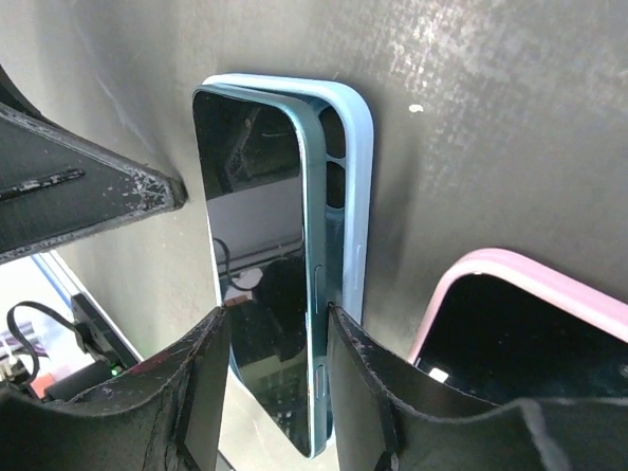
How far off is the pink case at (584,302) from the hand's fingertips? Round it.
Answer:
9 cm
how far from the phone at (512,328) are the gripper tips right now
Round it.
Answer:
7 cm
